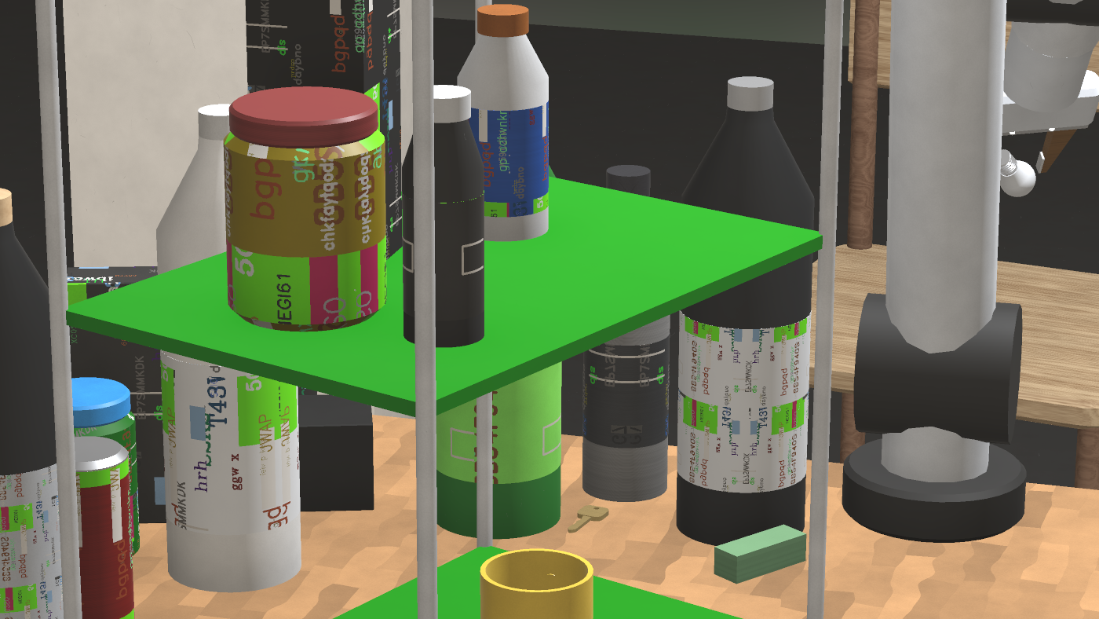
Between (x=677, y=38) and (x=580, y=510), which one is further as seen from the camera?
(x=677, y=38)

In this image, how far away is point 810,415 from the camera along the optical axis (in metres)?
4.438

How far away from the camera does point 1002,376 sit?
7.031ft

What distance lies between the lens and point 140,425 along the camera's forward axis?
85.84 inches

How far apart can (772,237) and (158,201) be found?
7.917 ft

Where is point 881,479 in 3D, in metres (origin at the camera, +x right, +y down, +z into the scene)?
(0.226, 0.116, 2.191)

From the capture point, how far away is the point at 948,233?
2.115 metres

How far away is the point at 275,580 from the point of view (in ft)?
6.887

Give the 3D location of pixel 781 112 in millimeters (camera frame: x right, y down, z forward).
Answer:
(434, -368, 6029)

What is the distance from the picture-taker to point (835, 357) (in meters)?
3.247

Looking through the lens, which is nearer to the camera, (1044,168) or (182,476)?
(182,476)

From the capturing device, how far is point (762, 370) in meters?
2.126

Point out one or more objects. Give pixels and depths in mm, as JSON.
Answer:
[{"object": "cube", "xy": [335, 454], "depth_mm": 2213}, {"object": "bulb", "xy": [1016, 175], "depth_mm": 2702}]

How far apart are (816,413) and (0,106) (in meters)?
4.293

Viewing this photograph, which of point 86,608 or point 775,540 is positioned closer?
point 86,608

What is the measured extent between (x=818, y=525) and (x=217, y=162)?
0.439m

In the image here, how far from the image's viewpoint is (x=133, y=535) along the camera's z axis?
2130mm

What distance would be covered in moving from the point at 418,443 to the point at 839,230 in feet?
12.162
